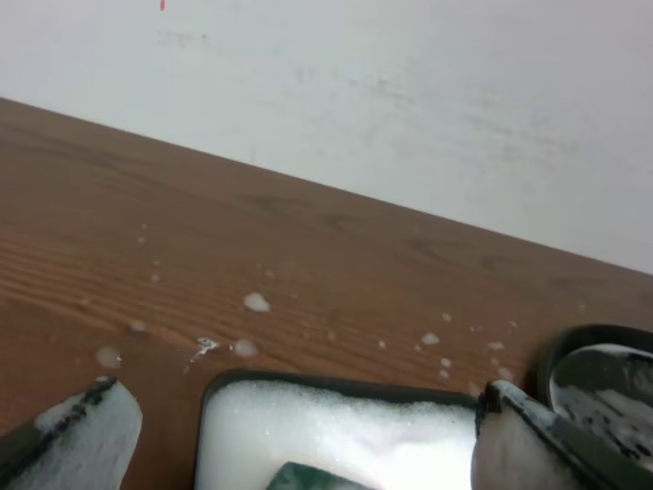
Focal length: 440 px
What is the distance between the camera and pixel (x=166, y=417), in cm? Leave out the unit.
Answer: 25.9
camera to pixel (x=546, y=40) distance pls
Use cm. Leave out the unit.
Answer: 53.6
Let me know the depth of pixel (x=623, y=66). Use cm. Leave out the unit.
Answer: 55.0
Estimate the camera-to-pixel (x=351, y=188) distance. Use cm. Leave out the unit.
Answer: 62.5
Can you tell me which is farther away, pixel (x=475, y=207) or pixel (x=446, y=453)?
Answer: pixel (x=475, y=207)
